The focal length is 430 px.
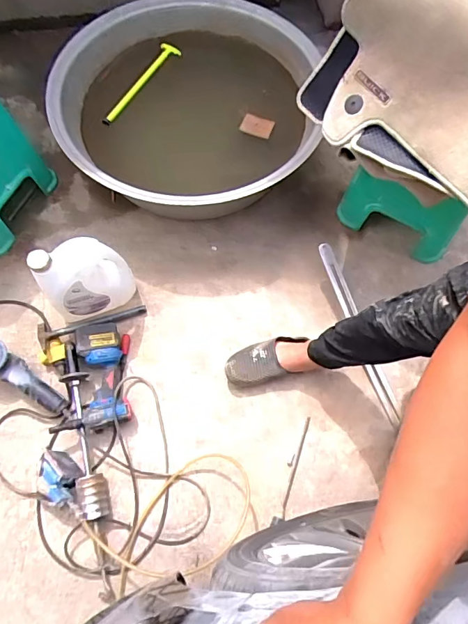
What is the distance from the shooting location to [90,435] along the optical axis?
1.157 m

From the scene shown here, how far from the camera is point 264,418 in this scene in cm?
121.7

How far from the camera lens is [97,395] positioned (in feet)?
3.803

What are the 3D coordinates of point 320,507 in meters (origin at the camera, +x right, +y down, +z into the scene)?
(0.227, 0.516, 1.126)

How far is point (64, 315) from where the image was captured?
4.100 feet

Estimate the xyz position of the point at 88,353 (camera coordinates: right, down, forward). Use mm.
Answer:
(-400, 114, 1168)

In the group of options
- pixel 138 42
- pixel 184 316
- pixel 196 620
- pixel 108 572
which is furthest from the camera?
pixel 138 42

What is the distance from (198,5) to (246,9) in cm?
20.3

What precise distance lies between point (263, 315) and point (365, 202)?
1.582 ft

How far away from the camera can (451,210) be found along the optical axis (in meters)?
1.273

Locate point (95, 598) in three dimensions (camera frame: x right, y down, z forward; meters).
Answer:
(-0.336, 0.692, 1.030)

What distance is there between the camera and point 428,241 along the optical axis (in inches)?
53.11

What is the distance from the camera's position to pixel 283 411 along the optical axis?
1223 mm

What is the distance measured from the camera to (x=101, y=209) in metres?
1.514

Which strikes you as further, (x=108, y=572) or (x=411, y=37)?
(x=108, y=572)

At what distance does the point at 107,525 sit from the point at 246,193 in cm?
95.6

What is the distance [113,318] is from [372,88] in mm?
908

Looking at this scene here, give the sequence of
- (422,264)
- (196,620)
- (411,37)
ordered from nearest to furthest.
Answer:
1. (196,620)
2. (411,37)
3. (422,264)

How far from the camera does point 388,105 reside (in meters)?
0.981

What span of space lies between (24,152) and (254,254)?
0.776 metres

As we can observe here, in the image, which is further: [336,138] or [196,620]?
[336,138]

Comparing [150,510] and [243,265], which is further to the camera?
[243,265]

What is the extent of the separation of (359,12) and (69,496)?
1345 mm
